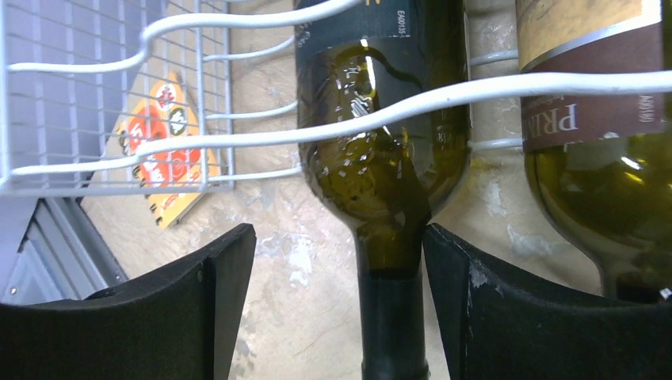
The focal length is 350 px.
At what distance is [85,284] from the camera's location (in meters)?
0.34

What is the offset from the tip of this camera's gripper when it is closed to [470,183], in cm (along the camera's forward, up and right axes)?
(2.9, 2.2, 6.8)

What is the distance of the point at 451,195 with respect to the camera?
0.14 m

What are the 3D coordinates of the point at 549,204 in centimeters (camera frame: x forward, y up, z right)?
(11.7, -0.3, 7.1)

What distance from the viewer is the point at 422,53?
0.12m

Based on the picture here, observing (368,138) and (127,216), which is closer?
(368,138)

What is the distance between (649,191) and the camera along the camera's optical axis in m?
0.09

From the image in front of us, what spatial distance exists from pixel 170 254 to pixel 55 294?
0.619 feet

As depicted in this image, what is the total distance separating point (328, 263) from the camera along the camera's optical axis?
21.7cm

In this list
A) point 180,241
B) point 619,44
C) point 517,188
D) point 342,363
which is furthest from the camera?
point 180,241

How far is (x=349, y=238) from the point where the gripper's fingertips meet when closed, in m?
0.06

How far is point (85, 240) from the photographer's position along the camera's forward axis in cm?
34.9

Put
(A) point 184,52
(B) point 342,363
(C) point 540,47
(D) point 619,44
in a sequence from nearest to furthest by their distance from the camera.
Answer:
(D) point 619,44 < (C) point 540,47 < (B) point 342,363 < (A) point 184,52

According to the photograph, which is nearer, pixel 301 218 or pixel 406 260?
pixel 406 260

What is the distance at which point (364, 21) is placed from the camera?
11.8 centimetres

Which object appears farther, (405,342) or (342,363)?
(342,363)

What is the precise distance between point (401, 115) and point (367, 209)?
0.133 feet

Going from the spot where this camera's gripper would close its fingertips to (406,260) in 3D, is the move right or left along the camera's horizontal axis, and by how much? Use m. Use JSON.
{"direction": "right", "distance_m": 0.027}

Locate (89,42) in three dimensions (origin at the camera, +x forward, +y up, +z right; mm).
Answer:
(309, 140, -230)

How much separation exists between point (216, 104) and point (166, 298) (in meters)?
0.20

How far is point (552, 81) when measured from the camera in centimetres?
8.4

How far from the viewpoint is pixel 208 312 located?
3.85 inches

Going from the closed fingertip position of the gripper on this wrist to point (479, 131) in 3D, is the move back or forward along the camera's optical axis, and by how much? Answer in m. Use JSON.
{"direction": "forward", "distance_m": 0.025}

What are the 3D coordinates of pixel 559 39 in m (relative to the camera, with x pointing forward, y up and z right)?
(0.099, 0.045, 0.063)

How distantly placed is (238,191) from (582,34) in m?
0.21

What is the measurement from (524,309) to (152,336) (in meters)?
0.08

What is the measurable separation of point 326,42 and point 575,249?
0.470ft
